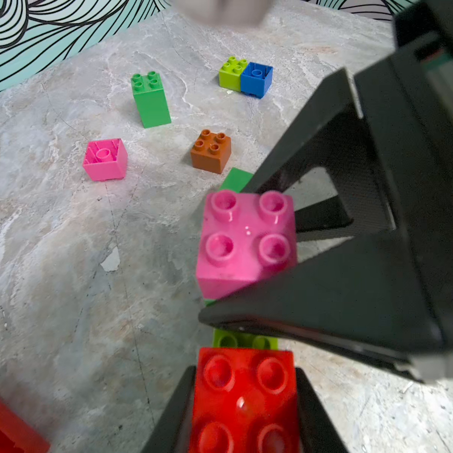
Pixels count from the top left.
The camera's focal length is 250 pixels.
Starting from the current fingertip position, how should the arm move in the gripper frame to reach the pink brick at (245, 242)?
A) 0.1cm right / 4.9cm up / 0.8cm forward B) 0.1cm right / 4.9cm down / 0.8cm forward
A
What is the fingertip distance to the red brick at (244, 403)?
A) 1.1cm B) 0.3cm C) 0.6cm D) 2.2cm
D
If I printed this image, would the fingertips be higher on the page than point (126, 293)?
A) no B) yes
A
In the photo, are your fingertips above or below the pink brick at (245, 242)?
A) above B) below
B
